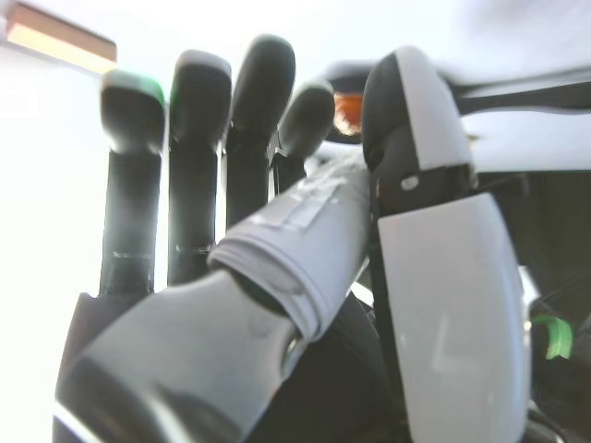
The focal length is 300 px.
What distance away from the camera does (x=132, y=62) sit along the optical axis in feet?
0.80

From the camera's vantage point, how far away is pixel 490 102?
23.1 cm

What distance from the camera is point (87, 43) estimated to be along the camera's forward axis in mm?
200

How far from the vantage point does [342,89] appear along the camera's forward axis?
10.35 inches

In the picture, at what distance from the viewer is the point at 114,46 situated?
216mm

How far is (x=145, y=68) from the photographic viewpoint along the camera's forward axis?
25.7 cm
